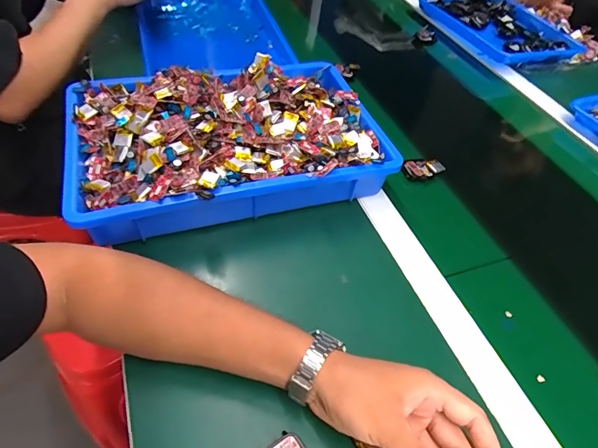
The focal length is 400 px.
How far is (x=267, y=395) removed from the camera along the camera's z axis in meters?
0.335

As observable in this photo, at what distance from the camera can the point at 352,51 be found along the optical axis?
1.479 m

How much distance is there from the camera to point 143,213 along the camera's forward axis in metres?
0.396

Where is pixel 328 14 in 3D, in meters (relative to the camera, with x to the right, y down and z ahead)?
(0.097, -0.691, 1.319)

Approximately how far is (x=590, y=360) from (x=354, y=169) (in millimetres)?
306

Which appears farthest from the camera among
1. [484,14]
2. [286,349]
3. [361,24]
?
[361,24]

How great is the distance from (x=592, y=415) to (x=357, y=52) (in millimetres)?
1389

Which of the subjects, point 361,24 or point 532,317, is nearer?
point 532,317

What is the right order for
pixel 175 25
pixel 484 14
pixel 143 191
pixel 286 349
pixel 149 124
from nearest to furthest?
1. pixel 286 349
2. pixel 143 191
3. pixel 149 124
4. pixel 175 25
5. pixel 484 14

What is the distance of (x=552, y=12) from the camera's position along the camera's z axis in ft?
2.954

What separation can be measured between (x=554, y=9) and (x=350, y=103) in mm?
718

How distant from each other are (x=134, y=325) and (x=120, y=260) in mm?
59

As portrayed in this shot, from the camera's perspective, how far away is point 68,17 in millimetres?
684

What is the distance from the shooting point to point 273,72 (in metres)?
0.570

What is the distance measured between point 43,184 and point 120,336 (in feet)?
1.755

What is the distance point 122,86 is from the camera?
0.516 meters

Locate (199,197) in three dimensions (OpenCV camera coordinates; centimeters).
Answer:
(-10.1, -2.7, 40.7)

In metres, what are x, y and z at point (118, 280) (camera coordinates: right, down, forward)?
(-0.146, 0.045, 0.323)

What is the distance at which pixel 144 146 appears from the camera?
438 millimetres

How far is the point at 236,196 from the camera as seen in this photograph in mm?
423

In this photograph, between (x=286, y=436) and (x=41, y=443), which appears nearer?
(x=286, y=436)

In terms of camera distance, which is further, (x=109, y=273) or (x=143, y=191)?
(x=143, y=191)

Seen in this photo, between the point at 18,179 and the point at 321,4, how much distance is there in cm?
109.7
